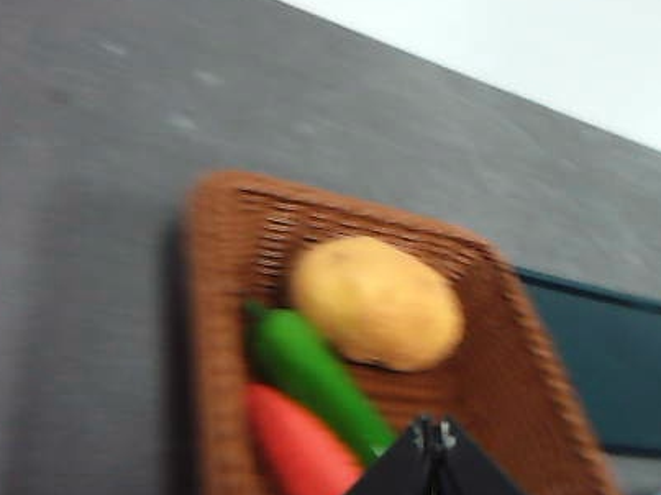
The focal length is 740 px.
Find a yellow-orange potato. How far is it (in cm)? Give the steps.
Pixel: (376, 304)
Endpoints: (301, 252), (450, 355)
Size in the image = sqrt((450 - 301)**2 + (355 - 252)**2) = 181 px
True size ~ 9.4 cm
Distance = focal length * true size / size in the image = 740 * 9.4 / 181 = 38.4 cm
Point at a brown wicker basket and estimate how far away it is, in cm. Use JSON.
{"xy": [217, 389], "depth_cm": 27.8}
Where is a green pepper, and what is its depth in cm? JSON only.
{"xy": [317, 372], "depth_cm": 34.3}
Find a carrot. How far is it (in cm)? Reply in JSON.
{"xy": [300, 453], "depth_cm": 31.3}
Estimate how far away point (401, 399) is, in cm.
40.1
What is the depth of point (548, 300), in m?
0.565
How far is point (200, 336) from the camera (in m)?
0.297
